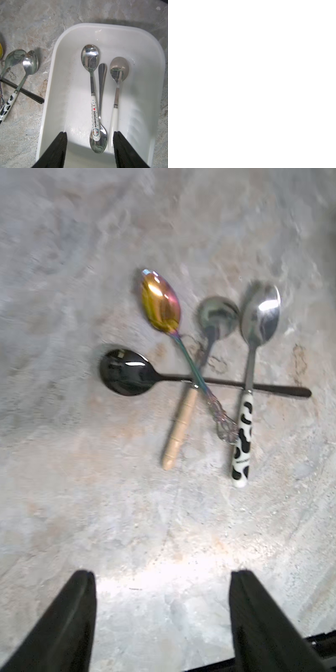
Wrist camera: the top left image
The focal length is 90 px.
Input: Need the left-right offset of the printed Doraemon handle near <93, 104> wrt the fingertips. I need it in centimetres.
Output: 1.2 cm right
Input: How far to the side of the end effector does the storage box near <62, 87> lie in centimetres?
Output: 5.3 cm left
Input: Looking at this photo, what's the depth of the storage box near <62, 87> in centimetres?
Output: around 19.3 cm
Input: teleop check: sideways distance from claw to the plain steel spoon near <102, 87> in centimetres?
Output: 2.9 cm right
